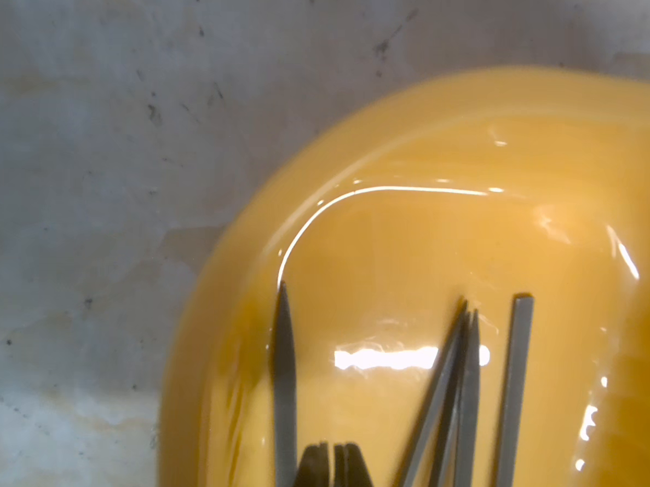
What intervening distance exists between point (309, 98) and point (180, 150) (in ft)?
0.129

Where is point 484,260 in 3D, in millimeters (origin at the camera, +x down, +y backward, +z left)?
(5, -120, -53)

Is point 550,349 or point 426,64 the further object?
point 550,349

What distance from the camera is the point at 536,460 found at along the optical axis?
142 mm

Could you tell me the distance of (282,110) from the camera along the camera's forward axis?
108 millimetres

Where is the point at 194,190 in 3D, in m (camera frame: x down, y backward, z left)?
(-0.014, -0.109, 0.038)

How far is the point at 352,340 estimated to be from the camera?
4.73 inches

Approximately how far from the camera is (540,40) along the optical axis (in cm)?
11.2

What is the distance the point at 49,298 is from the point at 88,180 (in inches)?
1.38

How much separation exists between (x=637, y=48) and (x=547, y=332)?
0.307 ft

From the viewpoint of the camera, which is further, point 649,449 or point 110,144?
point 649,449

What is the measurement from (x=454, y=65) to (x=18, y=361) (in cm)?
15.5

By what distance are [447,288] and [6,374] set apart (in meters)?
0.138

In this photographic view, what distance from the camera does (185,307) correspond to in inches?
4.54

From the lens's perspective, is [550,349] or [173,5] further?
[550,349]

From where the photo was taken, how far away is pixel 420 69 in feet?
0.360

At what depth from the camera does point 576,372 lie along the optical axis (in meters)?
0.134

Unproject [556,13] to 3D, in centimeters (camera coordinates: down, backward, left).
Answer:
(-6.6, -11.1, -7.1)

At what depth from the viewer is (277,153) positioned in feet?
0.360

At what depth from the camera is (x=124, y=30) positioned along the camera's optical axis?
0.099 metres

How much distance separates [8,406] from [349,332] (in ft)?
0.348
